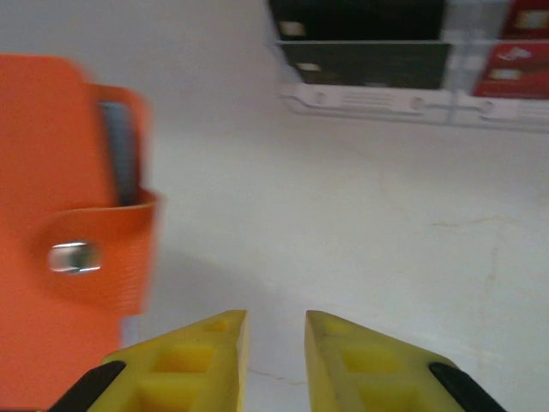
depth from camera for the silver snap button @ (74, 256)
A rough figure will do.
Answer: 9 centimeters
